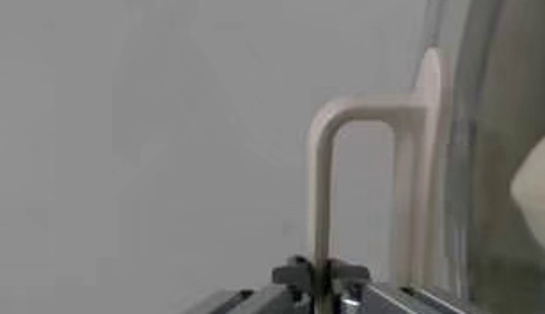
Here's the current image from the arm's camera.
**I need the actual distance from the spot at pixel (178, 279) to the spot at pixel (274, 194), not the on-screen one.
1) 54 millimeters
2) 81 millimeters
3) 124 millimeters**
3

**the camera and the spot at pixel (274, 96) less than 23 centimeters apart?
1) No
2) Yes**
1

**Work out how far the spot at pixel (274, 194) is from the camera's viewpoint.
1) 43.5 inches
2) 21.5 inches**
2

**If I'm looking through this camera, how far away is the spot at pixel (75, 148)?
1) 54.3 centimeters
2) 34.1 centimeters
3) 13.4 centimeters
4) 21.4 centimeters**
1

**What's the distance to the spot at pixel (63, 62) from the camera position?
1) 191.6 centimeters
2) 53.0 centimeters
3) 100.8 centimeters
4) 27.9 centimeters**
2

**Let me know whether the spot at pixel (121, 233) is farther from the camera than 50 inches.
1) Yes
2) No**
2

